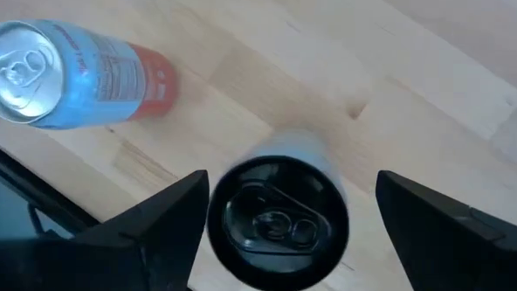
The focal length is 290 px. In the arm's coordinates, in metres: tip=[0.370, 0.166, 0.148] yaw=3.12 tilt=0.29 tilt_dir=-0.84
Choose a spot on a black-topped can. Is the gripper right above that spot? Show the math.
Black-topped can: at (278, 220)
Where the gripper would land: (298, 185)
Offset right in the picture: about -0.007 m
Offset up in the picture: about -0.012 m
Picture right, in the arm's axes = (cos(yaw), sin(yaw)) = (cos(3.12), sin(3.12)) = (-1.000, 0.022)
Picture up, in the arm's axes = (-sin(yaw), cos(yaw)) = (-0.022, -1.000)
Move = offset right * picture right + offset up * picture up = -0.007 * (-1.000, 0.022) + (-0.012) * (-0.022, -1.000) = (0.007, 0.012) m
New position = tip + move = (0.370, 0.166) + (0.007, 0.012) = (0.377, 0.178) m
Length of the move = sqrt(0.007^2 + 0.012^2) = 0.014 m
Lined up (within 0.02 m)? 0.014 < 0.02, so yes
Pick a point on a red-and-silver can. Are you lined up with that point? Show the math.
Red-and-silver can: at (75, 76)
Where the gripper would land: (298, 185)
Offset right in the picture: about -0.126 m
Offset up in the picture: about 0.044 m
Picture right, in the arm's axes = (cos(yaw), sin(yaw)) = (cos(3.12), sin(3.12)) = (-1.000, 0.022)
Picture up, in the arm's axes = (-sin(yaw), cos(yaw)) = (-0.022, -1.000)
Move = offset right * picture right + offset up * picture up = -0.126 * (-1.000, 0.022) + 0.044 * (-0.022, -1.000) = (0.125, -0.047) m
New position = tip + move = (0.370, 0.166) + (0.125, -0.047) = (0.495, 0.119) m
Length of the move = sqrt(0.125^2 + (-0.047)^2) = 0.134 m
Lined up (within 0.02 m)? 0.134 >= 0.02, so no
